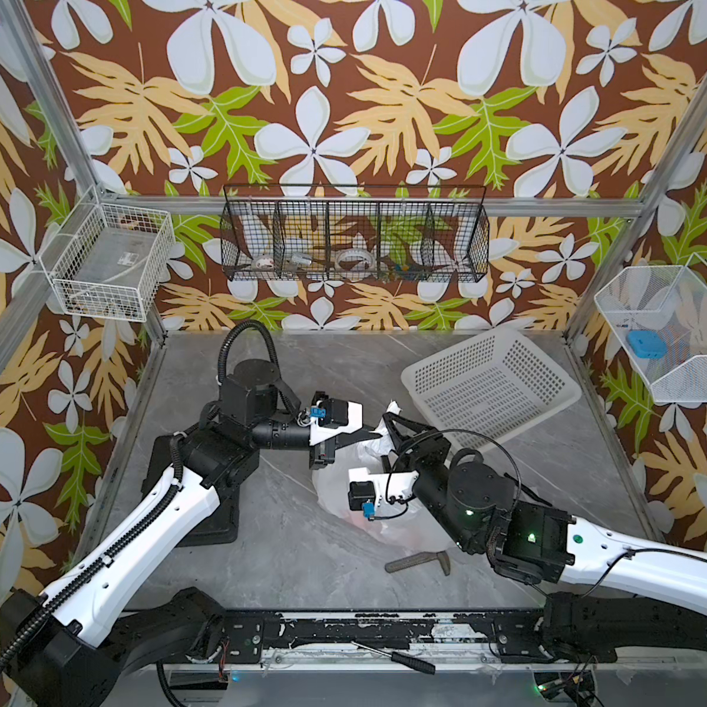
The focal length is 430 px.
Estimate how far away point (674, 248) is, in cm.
88.1
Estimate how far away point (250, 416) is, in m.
0.53
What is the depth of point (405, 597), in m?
0.80
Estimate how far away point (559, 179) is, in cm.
92.2
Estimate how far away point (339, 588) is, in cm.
81.3
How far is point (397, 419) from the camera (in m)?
0.62
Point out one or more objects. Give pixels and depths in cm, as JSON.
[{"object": "blue object in basket", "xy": [646, 344], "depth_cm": 84.1}, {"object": "black base mounting rail", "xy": [518, 628], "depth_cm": 76.6}, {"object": "black wire basket", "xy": [300, 231], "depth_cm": 100.9}]
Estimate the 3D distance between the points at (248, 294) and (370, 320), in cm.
34.6
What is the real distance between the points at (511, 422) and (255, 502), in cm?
62.4
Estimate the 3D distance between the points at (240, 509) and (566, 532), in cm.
63.1
